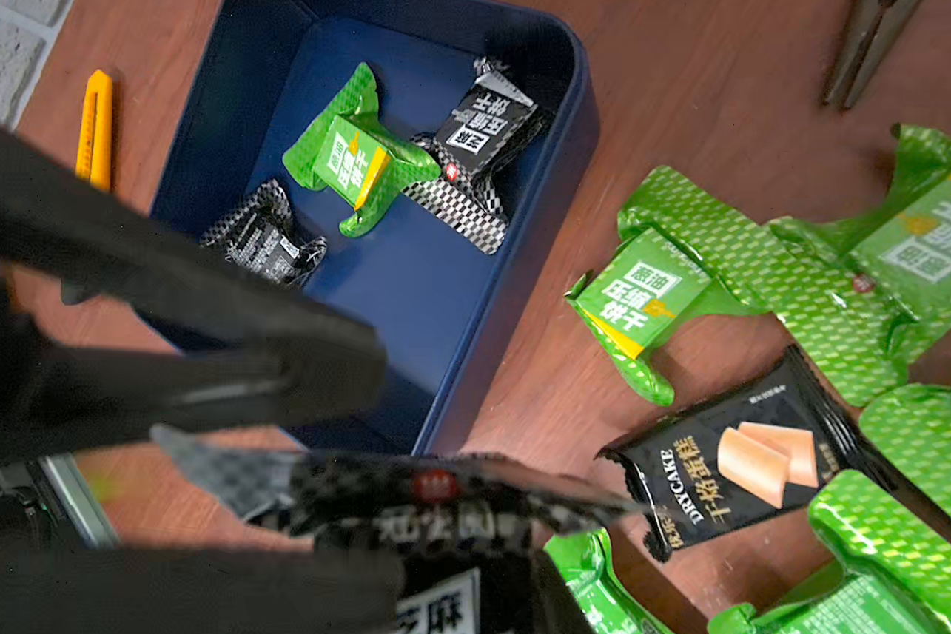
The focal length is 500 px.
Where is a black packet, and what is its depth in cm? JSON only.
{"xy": [665, 457], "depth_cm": 18.9}
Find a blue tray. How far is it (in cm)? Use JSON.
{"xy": [310, 16], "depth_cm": 29.1}
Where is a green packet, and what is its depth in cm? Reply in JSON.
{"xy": [902, 614], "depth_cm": 15.9}
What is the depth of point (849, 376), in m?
0.177
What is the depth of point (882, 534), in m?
0.163
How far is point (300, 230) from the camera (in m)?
0.286
